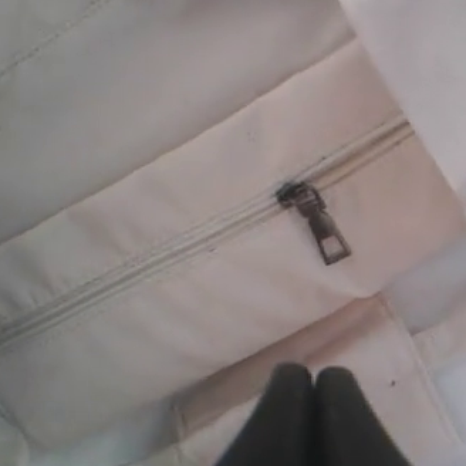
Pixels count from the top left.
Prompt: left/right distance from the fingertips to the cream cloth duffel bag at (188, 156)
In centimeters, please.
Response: Roughly 4.4 cm to the left.

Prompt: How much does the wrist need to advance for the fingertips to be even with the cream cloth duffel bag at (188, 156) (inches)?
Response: The cream cloth duffel bag at (188, 156): 6.0 in.

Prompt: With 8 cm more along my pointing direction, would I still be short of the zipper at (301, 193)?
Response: yep

